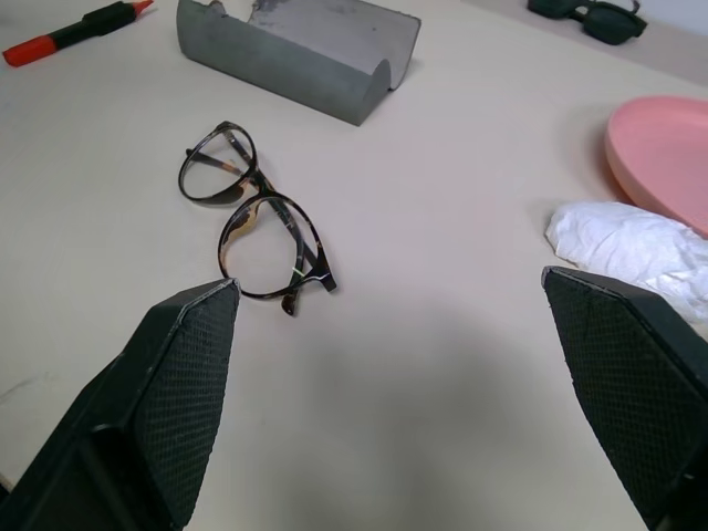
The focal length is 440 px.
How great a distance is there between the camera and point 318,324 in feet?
0.62

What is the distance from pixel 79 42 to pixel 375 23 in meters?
0.23

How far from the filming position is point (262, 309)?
0.628 ft

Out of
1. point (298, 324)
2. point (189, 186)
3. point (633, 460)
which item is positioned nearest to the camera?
point (633, 460)

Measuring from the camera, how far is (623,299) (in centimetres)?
7.4

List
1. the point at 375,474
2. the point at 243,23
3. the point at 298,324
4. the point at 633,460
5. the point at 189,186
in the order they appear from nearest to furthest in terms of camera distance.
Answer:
the point at 633,460 < the point at 375,474 < the point at 298,324 < the point at 189,186 < the point at 243,23

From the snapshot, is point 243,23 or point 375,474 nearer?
point 375,474

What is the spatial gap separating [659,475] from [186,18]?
35.4cm

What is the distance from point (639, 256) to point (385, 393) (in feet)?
0.51

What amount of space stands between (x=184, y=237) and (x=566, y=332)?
0.18m

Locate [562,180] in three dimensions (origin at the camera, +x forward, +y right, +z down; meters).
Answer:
(0.292, 0.145, -0.057)

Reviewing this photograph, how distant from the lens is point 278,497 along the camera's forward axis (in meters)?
0.13

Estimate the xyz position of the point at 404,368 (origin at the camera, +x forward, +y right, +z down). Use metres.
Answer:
(0.176, 0.023, 0.042)

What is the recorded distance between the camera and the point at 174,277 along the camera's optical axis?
196 millimetres

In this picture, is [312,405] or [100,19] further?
[100,19]

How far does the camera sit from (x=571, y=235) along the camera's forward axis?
9.37 inches

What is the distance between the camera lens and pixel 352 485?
14.0 centimetres

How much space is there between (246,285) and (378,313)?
62 millimetres

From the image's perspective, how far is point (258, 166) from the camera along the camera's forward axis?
232 mm

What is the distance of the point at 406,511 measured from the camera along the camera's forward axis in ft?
0.44

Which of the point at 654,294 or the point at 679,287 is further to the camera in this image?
the point at 679,287

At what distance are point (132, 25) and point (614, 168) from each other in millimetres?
380

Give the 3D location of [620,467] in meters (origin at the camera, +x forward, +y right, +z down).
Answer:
(0.074, 0.047, 0.035)
